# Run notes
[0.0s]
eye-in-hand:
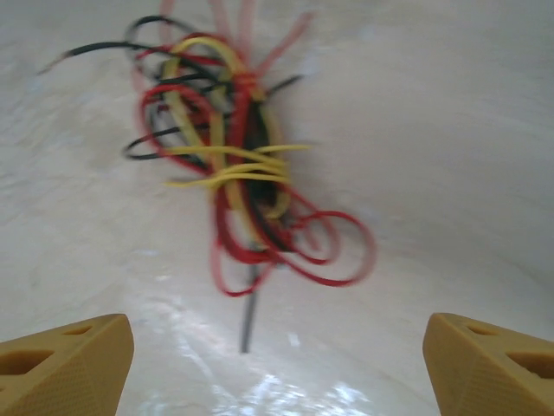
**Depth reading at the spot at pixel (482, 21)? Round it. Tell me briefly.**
Roughly 0.21 metres from the viewpoint.

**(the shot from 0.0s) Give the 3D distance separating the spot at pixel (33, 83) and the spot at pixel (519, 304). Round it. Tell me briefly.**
About 0.37 metres apart.

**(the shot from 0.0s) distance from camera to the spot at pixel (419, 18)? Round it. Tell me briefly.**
The camera is 0.21 metres from the spot at pixel (419, 18).

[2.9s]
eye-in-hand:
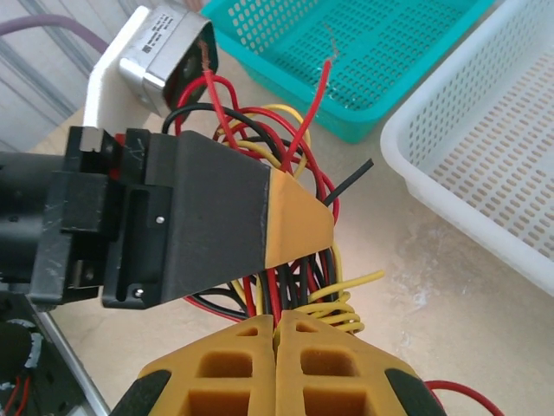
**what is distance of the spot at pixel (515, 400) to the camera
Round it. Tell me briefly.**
The depth is 0.30 metres.

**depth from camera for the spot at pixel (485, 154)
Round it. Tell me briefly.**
0.38 metres or so.

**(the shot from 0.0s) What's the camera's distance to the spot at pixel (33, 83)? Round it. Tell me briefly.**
That's 0.27 metres.

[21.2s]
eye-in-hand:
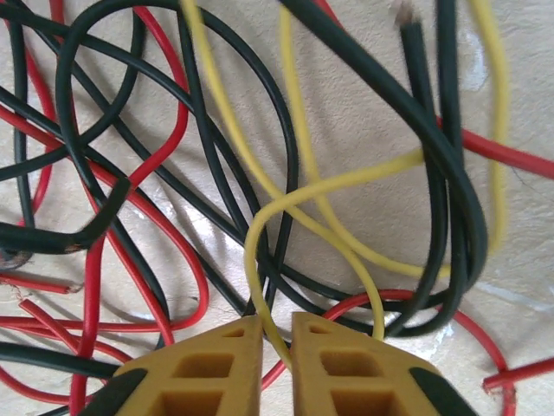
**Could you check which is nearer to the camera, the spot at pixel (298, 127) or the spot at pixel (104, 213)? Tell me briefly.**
That would be the spot at pixel (104, 213).

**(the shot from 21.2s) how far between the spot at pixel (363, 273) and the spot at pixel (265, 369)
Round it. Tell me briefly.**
I'd say 0.06 metres.

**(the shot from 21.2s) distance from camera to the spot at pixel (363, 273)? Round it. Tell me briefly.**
Close to 0.10 metres.

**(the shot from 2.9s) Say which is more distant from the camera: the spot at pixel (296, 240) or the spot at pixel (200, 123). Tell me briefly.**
That's the spot at pixel (200, 123).

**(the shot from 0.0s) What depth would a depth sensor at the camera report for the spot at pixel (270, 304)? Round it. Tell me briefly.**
Estimated at 0.22 metres.

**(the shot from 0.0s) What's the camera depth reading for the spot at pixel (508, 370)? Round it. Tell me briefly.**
Somewhere near 0.06 metres.

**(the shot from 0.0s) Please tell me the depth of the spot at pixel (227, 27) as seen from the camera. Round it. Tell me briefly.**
It's 0.24 metres away.

